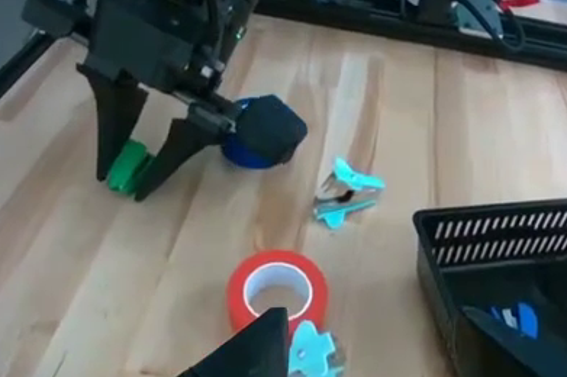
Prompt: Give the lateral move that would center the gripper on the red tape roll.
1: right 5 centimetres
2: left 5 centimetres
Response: 2

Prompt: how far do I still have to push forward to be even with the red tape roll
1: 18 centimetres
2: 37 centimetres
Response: 1

